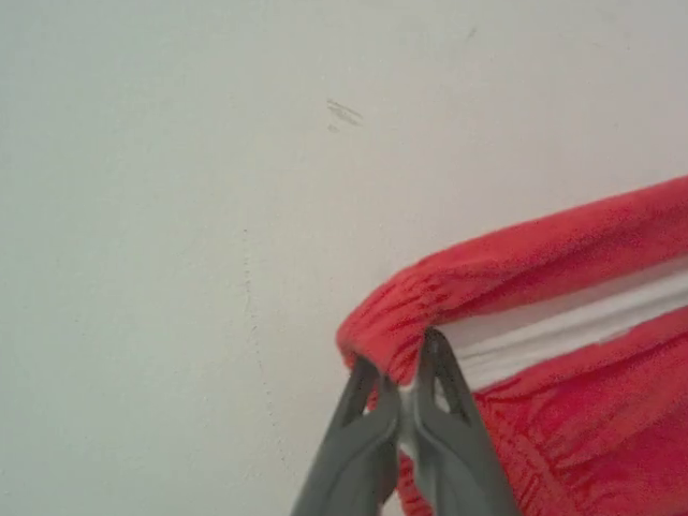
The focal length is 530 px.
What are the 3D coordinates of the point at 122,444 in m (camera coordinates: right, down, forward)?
(-0.089, 0.076, 0.221)

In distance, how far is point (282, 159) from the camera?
0.219 m

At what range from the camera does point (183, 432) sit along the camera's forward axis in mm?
226

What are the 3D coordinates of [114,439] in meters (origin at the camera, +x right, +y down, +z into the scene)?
(-0.092, 0.073, 0.220)

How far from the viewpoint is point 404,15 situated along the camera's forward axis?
0.220 metres

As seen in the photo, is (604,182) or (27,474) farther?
(604,182)

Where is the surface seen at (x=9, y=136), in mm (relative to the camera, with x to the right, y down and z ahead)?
(-112, -40, 197)

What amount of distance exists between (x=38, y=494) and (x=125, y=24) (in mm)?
180

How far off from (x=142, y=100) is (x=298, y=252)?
78mm

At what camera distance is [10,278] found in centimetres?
20.3

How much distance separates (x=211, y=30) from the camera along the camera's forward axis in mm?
206

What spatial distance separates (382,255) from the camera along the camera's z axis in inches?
9.25

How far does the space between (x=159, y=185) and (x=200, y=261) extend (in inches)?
1.24

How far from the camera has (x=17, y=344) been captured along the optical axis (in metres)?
0.207

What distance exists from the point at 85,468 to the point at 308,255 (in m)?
0.123

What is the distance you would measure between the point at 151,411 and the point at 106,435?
19 millimetres

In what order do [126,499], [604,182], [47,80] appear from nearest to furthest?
1. [47,80]
2. [126,499]
3. [604,182]

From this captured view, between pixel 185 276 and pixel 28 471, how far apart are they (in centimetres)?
9.6

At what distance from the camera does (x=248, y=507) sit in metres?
0.237

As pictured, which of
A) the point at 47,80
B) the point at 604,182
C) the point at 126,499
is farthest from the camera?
the point at 604,182

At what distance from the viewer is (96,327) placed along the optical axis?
0.697ft

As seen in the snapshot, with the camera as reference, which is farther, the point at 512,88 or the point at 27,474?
the point at 512,88

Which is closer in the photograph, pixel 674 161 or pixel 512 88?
pixel 512 88
